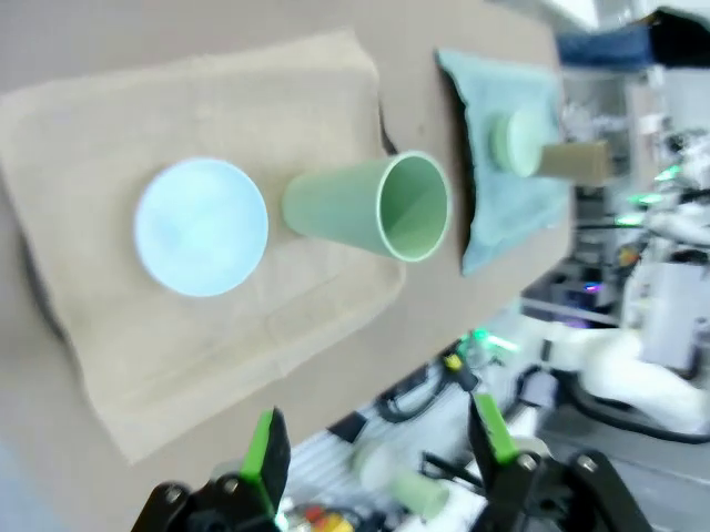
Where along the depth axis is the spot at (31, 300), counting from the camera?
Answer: 25.9 centimetres
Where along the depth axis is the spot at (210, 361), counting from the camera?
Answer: 37.4 centimetres
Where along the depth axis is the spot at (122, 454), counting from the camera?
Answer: 34.0 centimetres
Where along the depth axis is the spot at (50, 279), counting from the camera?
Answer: 26.8 centimetres
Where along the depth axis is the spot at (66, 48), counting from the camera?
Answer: 23.3 centimetres
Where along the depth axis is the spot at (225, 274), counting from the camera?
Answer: 33.4 centimetres
